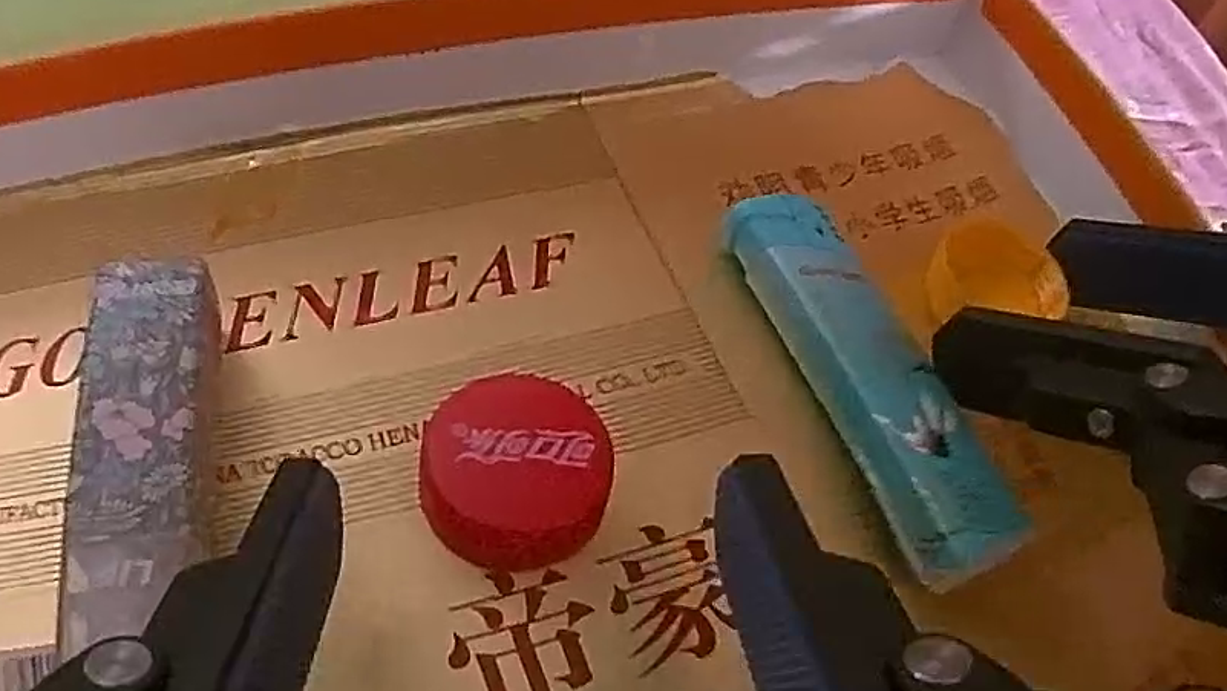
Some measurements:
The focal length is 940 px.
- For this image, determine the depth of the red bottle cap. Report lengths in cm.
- 13.7 centimeters
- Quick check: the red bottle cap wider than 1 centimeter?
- yes
